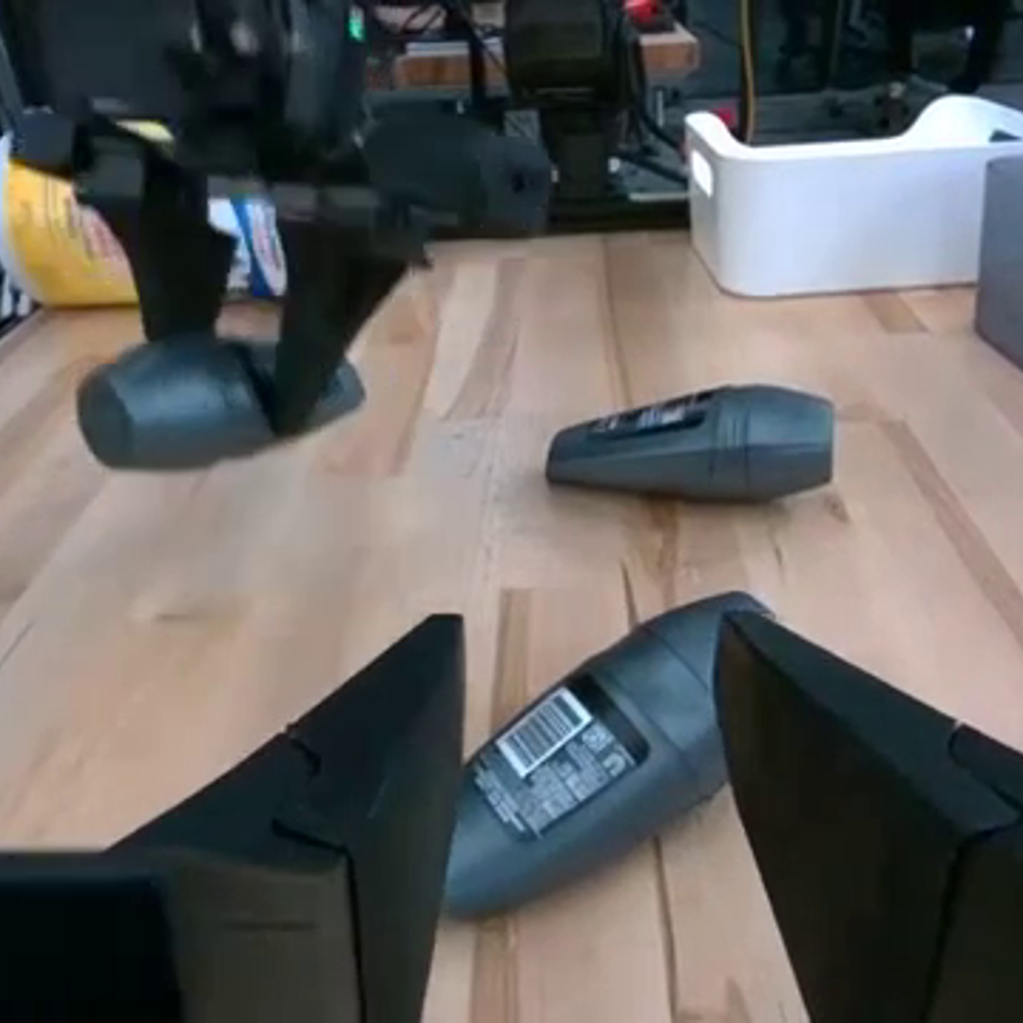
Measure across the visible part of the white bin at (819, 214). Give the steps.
Physical span ~ 8.4 cm
Edges: (875, 139), (885, 289)
Apparent span = sqrt((885 - 875)**2 + (289 - 139)**2) = 150 px
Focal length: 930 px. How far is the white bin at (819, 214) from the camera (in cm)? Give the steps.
Depth = focal length * physical span / apparent span = 930 * 8.4 / 150 = 52.1 cm
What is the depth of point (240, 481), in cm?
39.7
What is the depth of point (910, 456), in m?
0.384
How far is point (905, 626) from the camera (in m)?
0.296
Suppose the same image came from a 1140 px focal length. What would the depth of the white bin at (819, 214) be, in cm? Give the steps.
Depth = focal length * physical span / apparent span = 1140 * 8.4 / 150 = 63.8 cm
